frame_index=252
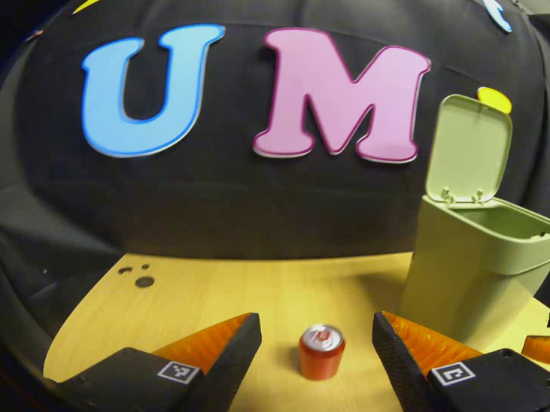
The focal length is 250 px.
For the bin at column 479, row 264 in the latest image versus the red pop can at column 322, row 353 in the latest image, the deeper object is the red pop can.
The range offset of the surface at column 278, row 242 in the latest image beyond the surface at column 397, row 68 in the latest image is 19.0 cm.
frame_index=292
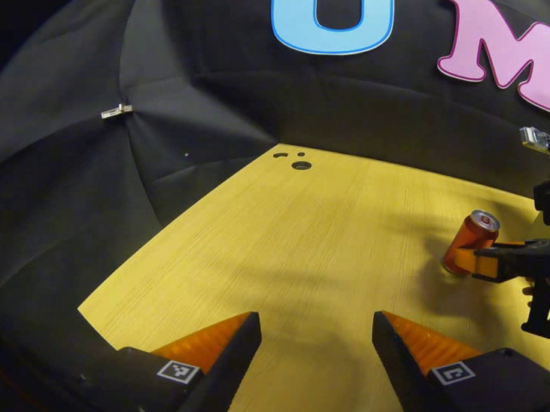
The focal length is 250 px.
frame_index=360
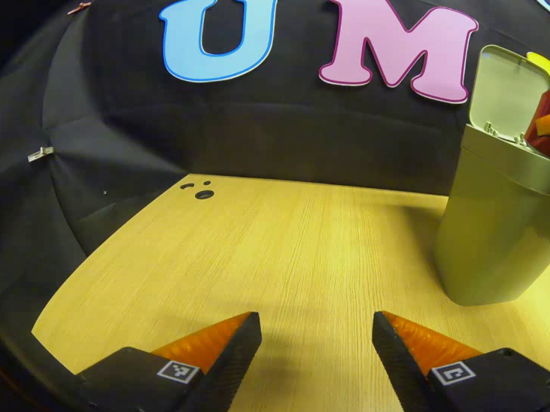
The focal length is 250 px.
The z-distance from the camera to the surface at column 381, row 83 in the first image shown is 39.9 cm.
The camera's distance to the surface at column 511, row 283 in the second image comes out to 23.9 cm.
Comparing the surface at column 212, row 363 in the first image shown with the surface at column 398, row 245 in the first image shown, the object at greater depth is the surface at column 398, row 245 in the first image shown.
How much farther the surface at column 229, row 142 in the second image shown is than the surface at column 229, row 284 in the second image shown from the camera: 38.8 cm.
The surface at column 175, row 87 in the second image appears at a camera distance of 59.1 cm.
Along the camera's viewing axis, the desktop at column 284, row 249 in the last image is 43.6 cm out.
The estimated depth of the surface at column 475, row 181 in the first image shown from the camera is 30.4 cm.
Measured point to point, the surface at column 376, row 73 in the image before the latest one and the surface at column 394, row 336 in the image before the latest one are 56.7 cm apart.
